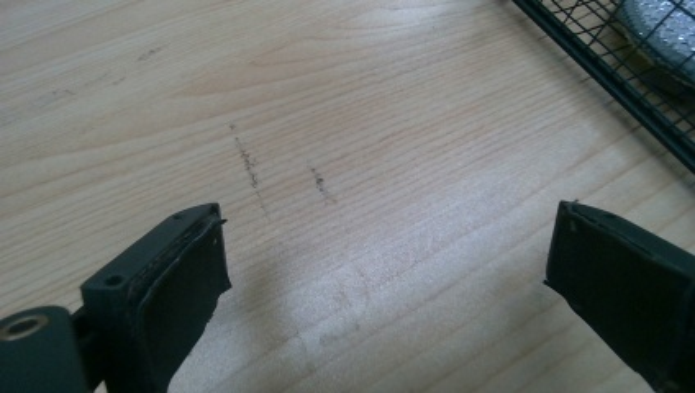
what's the real distance the point at (351, 25) to the point at (128, 48)
Answer in mm. Format: JSON

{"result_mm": 102}

what's the real distance the point at (323, 202) to the point at (641, 259)
Answer in mm. Format: JSON

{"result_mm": 87}

what's the real distance the point at (623, 133) to the point at (181, 182)
Answer in mm. Format: JSON

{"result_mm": 163}

